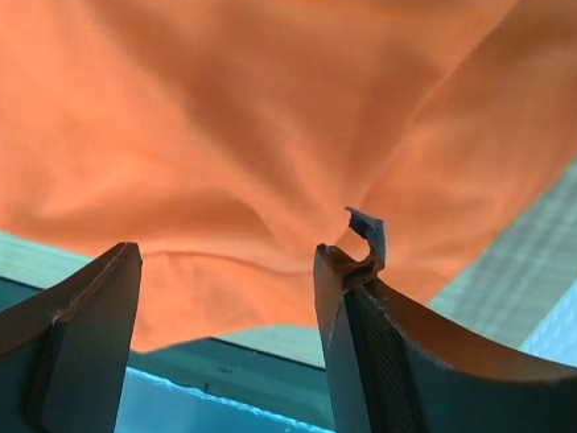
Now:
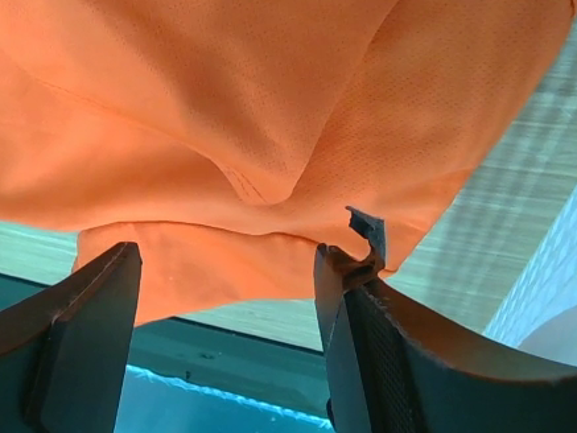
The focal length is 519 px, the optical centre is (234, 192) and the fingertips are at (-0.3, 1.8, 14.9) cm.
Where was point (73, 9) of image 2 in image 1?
[132, 74]
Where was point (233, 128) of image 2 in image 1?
[274, 182]
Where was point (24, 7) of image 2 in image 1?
[84, 68]
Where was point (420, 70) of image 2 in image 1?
[459, 146]
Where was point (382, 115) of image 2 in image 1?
[420, 180]
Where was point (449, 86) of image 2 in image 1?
[487, 159]
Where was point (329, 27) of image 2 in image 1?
[375, 104]
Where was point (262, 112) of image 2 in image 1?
[303, 171]
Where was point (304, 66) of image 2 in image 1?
[348, 136]
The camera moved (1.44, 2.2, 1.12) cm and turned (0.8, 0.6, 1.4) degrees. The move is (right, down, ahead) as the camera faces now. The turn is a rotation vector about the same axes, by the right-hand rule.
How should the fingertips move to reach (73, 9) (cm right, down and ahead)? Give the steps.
In image 1: (132, 74)
Lens distortion: small
Without the rotation = (132, 74) rotated by (-0.8, -0.6, -1.4) degrees = (124, 84)
Disparity in y = 84 - 9 = 75 px
Pixels from centre = 84 - 192 = -108 px
Depth = (focal length * move down - pixels from centre * move ahead) / disparity = (519 * 2.2 - (-108) * 1.12) / 75 = (1141.8 - (-120.96)) / 75 = 1262.76 / 75 = 16.8 cm
Right of the camera = (x - centre x) * depth / focal length = (73 - 234) * 16.8 / 519 = -5.2 cm
Down from the camera = (y - centre y) * depth / focal length = (9 - 192) * 16.8 / 519 = -5.9 cm
From the fingertips = (right, down, depth) - fingertips = (-5.2, -5.9, 16.8) - (-0.3, 1.8, 14.9) = (-4.9, -7.7, 1.9) cm
Would closing now pinch that exact spot? no
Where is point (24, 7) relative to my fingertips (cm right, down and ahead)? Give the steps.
In image 1: (84, 68)
Lens distortion: small
Without the rotation = (84, 68) rotated by (-0.8, -0.6, -1.4) degrees = (76, 79)
Disparity in y = 79 - 7 = 72 px
Pixels from centre = 79 - 192 = -113 px
Depth = (focal length * move down - pixels from centre * move ahead) / disparity = (519 * 2.2 - (-113) * 1.12) / 72 = (1141.8 - (-126.56)) / 72 = 1268.36 / 72 = 17.6 cm
Right of the camera = (x - centre x) * depth / focal length = (24 - 234) * 17.6 / 519 = -7.1 cm
Down from the camera = (y - centre y) * depth / focal length = (7 - 192) * 17.6 / 519 = -6.3 cm
From the fingertips = (right, down, depth) - fingertips = (-7.1, -6.3, 17.6) - (-0.3, 1.8, 14.9) = (-6.8, -8.1, 2.7) cm
Would closing now pinch that exact spot? no
